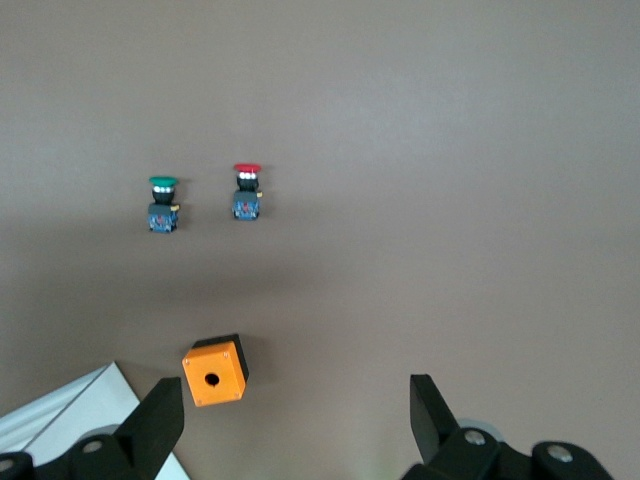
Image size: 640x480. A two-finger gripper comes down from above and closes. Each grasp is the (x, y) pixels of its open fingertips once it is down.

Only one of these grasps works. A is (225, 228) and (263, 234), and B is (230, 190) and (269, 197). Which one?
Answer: B

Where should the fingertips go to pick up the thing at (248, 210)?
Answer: [[231, 189], [269, 193]]

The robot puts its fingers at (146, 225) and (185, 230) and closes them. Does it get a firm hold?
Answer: Yes

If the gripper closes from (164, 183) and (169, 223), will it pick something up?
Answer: No

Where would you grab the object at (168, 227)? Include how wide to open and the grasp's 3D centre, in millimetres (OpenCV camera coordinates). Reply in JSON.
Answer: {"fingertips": [[147, 200], [186, 206]], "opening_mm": 58, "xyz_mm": [-228, -56, 569]}

